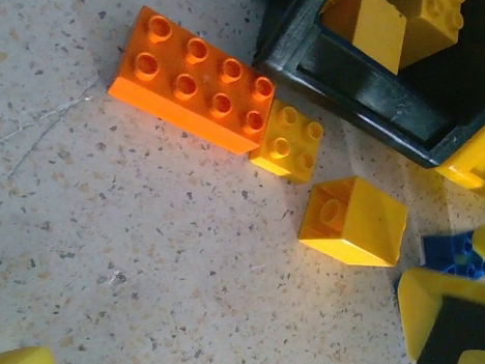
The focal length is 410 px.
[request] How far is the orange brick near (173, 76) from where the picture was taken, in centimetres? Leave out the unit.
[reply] 15.4
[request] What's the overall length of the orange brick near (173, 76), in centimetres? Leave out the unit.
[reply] 6.3
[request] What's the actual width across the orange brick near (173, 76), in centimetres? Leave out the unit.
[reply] 3.5
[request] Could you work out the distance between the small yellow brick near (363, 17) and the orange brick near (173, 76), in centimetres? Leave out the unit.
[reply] 9.9
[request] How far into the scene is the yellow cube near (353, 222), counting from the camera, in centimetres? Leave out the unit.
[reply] 18.3
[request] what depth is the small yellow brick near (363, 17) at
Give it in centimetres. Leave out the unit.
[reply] 18.9
